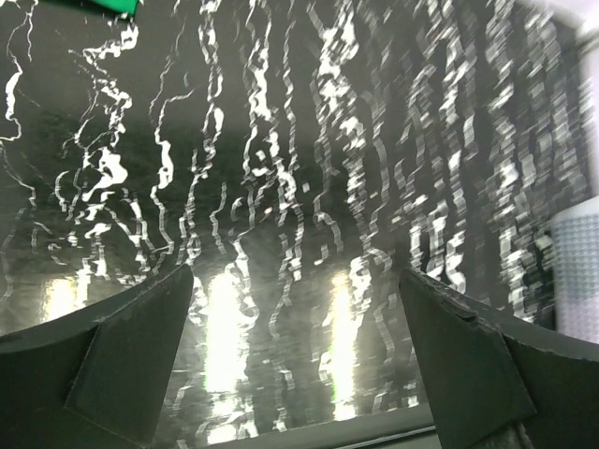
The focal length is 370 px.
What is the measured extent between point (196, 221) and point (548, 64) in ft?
2.434

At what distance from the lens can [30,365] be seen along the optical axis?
0.061 meters

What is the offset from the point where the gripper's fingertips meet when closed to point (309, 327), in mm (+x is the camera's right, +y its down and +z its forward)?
(12, 103, 296)

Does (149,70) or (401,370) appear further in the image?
(401,370)

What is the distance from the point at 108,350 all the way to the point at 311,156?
0.409m

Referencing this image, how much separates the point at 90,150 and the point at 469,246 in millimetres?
529

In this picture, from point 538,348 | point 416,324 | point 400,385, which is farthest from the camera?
point 400,385

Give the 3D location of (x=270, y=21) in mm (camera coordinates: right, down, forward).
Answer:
(-40, -268, 468)

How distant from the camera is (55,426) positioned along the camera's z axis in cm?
7.0

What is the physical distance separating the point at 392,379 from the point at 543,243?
1.268 feet

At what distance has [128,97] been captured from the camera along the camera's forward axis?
38.9 cm

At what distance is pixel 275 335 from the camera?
42.8cm

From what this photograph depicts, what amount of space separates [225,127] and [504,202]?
0.475 m

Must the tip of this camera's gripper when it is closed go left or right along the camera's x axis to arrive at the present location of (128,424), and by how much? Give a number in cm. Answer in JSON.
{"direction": "left", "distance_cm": 4.4}

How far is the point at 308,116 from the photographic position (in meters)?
0.475

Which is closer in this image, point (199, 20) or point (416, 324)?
point (416, 324)

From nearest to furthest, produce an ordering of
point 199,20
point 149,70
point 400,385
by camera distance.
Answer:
point 149,70 < point 199,20 < point 400,385

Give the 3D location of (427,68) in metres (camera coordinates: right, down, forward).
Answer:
(0.199, -0.251, 0.571)

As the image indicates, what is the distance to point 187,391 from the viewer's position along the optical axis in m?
0.383

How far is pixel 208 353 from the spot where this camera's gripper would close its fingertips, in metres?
0.290

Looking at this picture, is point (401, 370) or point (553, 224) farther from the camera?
point (553, 224)

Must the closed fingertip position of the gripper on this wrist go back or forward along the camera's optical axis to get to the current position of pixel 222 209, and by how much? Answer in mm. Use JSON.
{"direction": "forward", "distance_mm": 268}

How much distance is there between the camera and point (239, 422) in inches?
15.78

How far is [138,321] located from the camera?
0.100 metres

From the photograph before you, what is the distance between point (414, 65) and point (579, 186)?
1.414ft

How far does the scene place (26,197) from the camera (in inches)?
13.48

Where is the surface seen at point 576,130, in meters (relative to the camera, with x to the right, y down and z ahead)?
(0.548, -0.194, 0.719)
